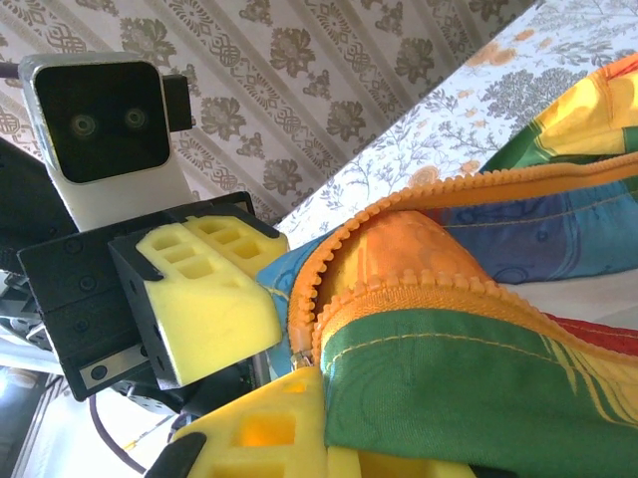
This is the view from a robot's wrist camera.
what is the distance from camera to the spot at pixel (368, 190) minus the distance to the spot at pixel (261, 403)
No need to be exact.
45 centimeters behind.
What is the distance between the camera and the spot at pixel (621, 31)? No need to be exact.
Close to 40 centimeters.
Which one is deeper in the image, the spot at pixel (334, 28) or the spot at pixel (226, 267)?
The spot at pixel (334, 28) is deeper.
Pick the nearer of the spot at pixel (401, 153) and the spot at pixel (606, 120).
It's the spot at pixel (606, 120).
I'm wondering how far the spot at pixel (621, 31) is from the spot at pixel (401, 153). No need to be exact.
~26 centimeters
